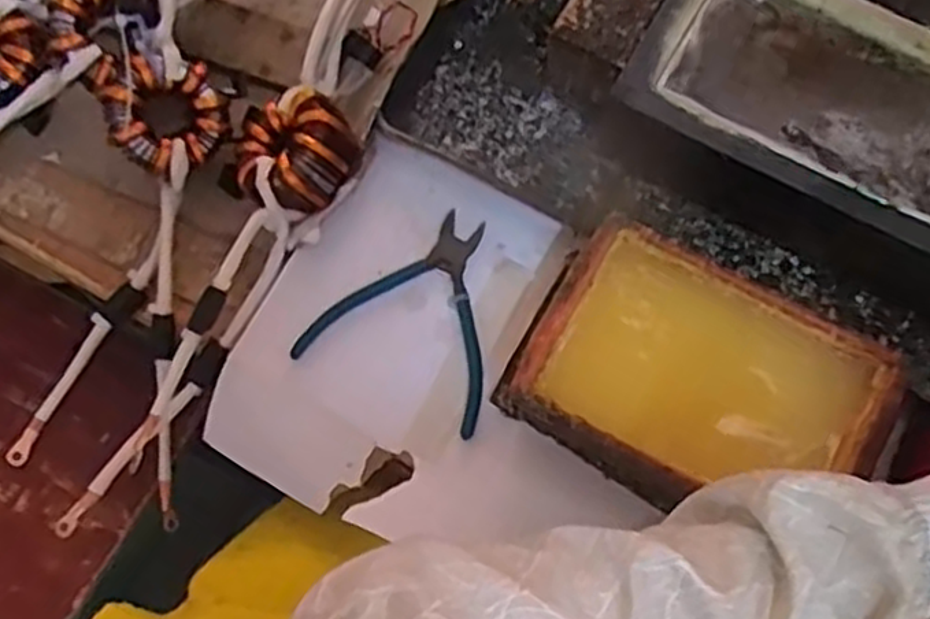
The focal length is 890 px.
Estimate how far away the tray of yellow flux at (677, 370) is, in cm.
53.9
